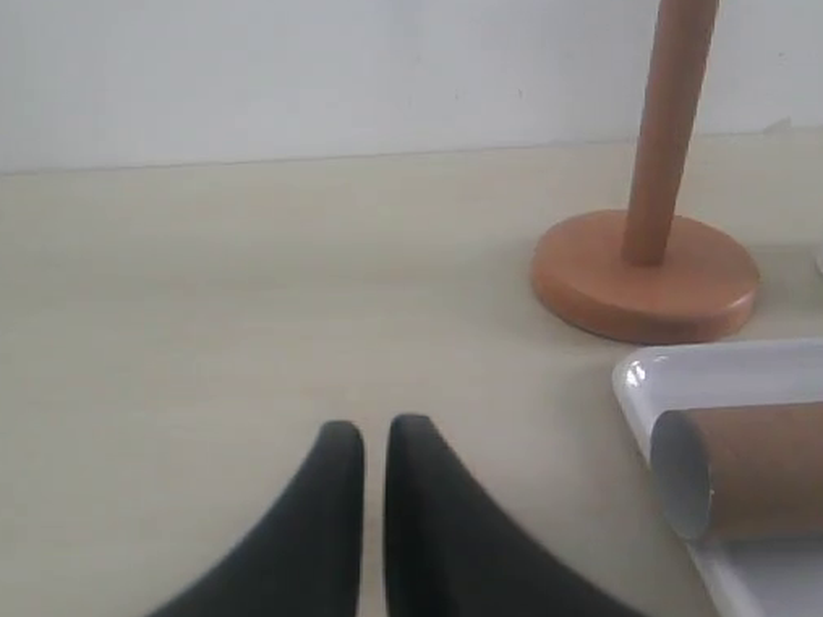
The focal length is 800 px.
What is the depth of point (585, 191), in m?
0.61
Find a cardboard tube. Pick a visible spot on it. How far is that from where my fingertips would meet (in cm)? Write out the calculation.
Where the fingertips would meet: at (385, 511), depth ~ 12.0 cm
Cardboard tube: at (807, 468), depth ~ 29.3 cm
Forward = object depth - fingertip depth = 29.3 - 12.0 = 17.3 cm
Right of the fingertips ~ 15.6 cm
Down from the fingertips ~ 3.0 cm
Straight-line distance = sqrt(forward**2 + right**2 + down**2) = sqrt(17.3**2 + 15.6**2 + 3.0**2) = 23.5 cm
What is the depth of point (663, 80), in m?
0.42
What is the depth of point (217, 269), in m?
0.54
